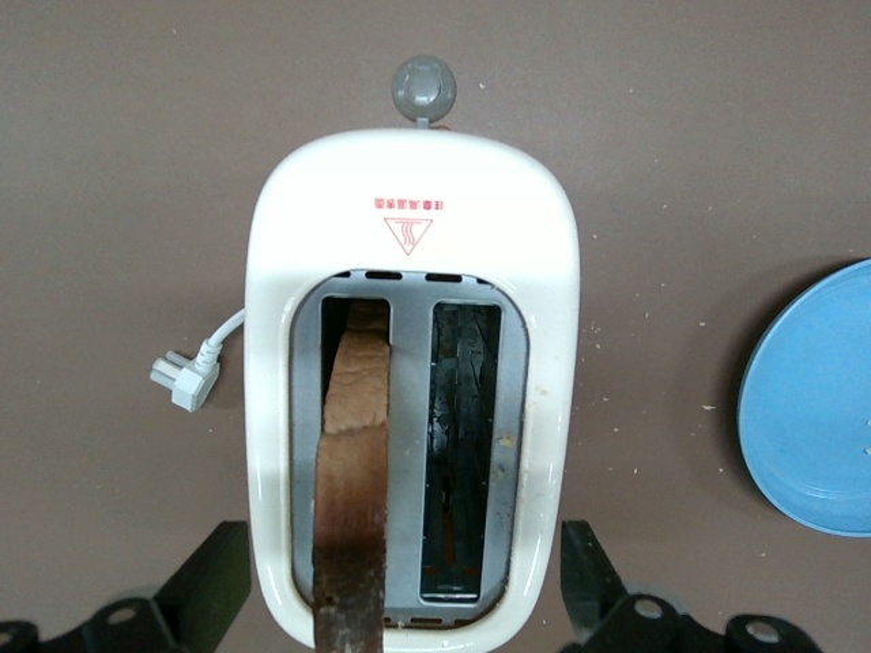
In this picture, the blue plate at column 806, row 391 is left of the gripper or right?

Right.

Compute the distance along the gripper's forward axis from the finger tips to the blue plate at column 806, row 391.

0.199 meters.

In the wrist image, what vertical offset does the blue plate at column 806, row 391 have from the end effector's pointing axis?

0.004 meters up.

